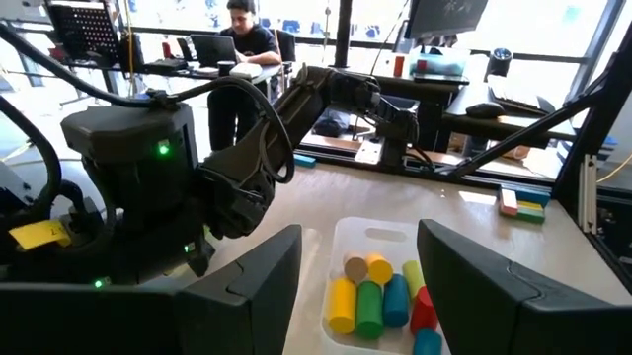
Vertical direction of the green block at (527, 215) from the yellow cylinder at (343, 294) in the frame: up
To place the yellow cylinder at the green block at (527, 215), the robot would have to move it horizontally to the right in the image.
Toward the green block at (527, 215), the red block at (425, 320) must move in the image in this vertical direction: up.
Centring the red block at (425, 320) horizontally in the photo means moving it to the left.
